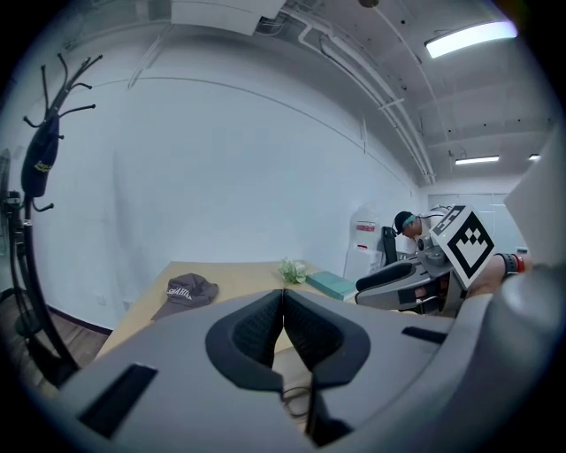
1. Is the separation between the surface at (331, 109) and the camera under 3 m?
yes
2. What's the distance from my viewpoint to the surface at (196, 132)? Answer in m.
0.811 m
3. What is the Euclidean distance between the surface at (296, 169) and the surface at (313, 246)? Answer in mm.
787 mm
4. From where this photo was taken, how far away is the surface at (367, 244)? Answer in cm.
145.0 cm
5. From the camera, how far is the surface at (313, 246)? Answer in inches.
53.2 in
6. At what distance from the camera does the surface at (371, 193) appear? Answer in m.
1.863 m
